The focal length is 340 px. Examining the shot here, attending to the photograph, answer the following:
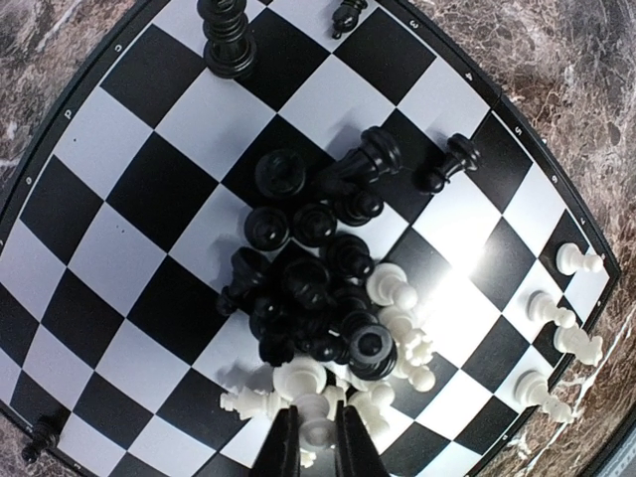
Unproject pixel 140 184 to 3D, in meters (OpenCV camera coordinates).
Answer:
(-0.060, -0.020, 0.111)

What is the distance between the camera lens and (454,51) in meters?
0.12

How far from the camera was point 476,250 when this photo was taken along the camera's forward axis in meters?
0.13

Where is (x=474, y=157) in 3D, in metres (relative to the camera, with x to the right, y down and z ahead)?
(0.059, -0.029, 0.110)

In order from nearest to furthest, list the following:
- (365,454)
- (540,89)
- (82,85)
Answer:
1. (365,454)
2. (82,85)
3. (540,89)

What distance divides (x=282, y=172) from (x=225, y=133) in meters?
0.03

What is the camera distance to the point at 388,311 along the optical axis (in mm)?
122

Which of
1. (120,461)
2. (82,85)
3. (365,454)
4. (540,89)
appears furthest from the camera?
(540,89)

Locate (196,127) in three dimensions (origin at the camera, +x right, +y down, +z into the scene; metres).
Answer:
(-0.040, -0.039, 0.111)

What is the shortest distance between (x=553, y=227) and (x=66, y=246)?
0.21 m

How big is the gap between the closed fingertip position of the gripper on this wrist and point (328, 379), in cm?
3.4

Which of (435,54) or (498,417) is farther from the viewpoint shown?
(498,417)

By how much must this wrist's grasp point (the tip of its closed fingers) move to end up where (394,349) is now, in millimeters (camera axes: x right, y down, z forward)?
(26, -17, 17)

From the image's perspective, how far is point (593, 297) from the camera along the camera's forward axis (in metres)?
0.15

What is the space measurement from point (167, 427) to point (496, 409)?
0.16 metres

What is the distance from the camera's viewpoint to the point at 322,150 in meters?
0.12

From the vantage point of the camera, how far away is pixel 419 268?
0.420ft

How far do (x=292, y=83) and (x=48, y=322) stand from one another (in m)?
0.14

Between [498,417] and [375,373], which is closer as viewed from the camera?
[375,373]

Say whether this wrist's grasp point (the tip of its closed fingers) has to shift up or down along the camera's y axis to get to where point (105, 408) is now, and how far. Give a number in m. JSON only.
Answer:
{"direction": "down", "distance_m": 0.020}

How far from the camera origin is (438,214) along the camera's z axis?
127mm

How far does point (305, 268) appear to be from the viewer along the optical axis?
106mm

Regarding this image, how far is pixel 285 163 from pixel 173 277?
0.187ft

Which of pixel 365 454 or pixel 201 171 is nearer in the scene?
pixel 365 454

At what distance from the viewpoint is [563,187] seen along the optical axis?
0.13 metres

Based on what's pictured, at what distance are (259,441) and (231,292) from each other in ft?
0.23

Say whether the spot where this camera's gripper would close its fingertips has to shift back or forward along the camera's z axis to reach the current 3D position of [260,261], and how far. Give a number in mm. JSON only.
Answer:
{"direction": "forward", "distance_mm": 20}
